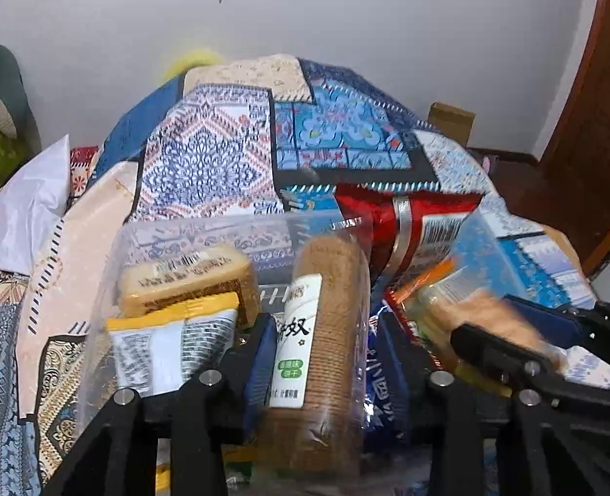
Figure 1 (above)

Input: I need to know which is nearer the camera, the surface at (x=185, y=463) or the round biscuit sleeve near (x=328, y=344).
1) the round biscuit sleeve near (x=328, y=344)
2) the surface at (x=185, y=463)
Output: 2
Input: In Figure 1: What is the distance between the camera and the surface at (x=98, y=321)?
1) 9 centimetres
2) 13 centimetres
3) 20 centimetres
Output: 2
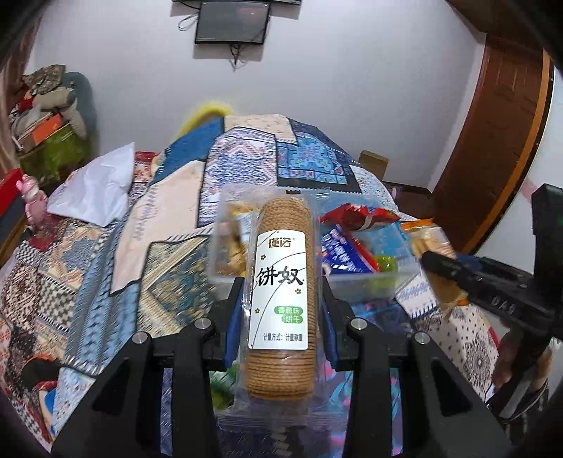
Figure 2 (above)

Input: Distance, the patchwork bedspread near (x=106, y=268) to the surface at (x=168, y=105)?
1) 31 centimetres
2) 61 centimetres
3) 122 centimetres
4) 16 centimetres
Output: 3
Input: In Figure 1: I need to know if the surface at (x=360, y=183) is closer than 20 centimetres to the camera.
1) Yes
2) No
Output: 2
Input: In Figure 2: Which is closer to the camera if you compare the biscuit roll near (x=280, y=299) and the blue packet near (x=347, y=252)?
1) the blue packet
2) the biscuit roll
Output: 2
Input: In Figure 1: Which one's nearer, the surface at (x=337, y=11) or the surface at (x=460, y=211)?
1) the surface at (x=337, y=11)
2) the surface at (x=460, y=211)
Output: 2
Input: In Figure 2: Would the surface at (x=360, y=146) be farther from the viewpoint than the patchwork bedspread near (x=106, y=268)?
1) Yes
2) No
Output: 1
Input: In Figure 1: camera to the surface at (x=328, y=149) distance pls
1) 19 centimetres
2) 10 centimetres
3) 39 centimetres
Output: 3
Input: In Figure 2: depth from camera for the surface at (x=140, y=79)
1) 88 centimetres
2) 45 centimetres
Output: 1
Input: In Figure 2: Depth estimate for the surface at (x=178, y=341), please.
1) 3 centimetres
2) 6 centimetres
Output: 2
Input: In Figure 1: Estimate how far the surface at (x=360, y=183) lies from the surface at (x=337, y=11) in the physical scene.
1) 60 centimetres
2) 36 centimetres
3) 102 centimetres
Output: 3
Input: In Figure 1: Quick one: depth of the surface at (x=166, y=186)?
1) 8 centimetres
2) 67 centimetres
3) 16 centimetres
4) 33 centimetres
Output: 4
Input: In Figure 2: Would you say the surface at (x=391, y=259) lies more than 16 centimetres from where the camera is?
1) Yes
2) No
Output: 1
